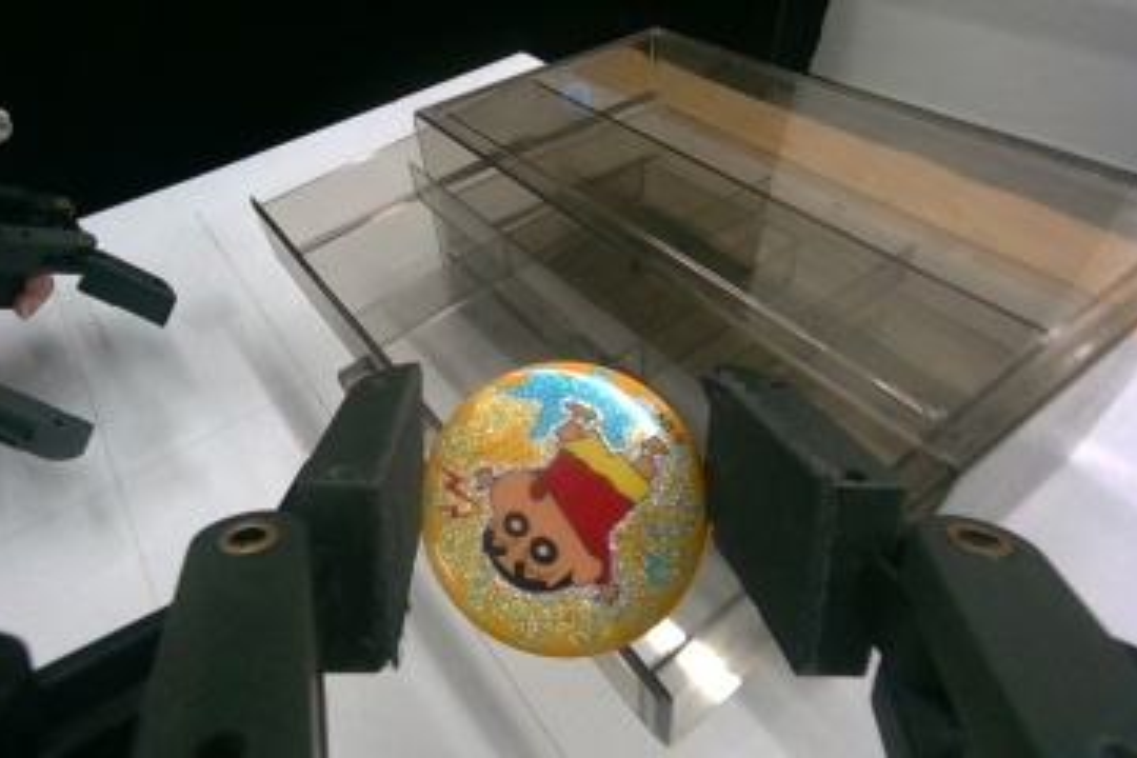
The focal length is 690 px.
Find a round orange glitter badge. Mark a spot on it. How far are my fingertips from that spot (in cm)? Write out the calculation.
Where the fingertips would meet: pixel (557, 430), depth ≈ 11.2 cm
Round orange glitter badge: pixel (563, 491), depth ≈ 8.6 cm
Forward = object depth − fingertip depth = 8.6 − 11.2 = -2.6 cm
Right of the fingertips ≈ -0.1 cm
Down from the fingertips ≈ 0.6 cm
Total distance = √(forward² + right² + down²) = √((-2.6)² + (-0.1)² + 0.6²) = 2.7 cm
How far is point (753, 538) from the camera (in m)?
0.083
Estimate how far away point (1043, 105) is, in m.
1.294
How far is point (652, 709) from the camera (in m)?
0.128
